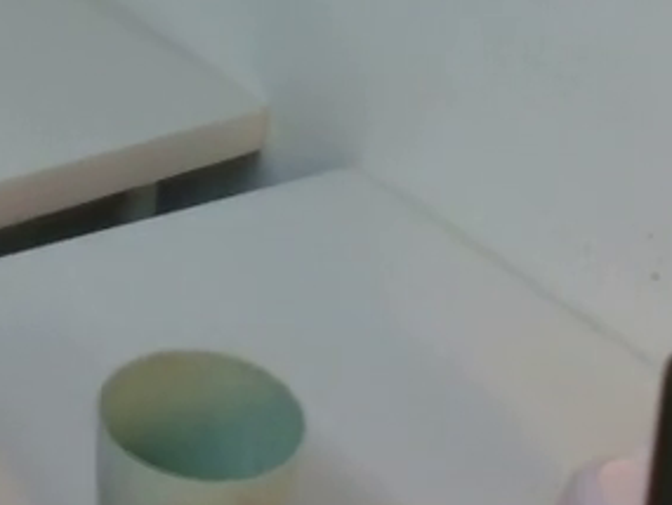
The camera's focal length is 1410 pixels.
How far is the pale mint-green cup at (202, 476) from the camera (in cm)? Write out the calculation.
Actual span: about 7.1 cm
Edge pixels: (97, 476), (291, 476)
Span in the image = 291 - 97 = 194 px
Depth = focal length * actual span / span in the image = 1410 * 7.1 / 194 = 51.6 cm
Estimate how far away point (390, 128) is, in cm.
87.2
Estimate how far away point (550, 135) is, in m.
0.783
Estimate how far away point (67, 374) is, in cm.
69.2
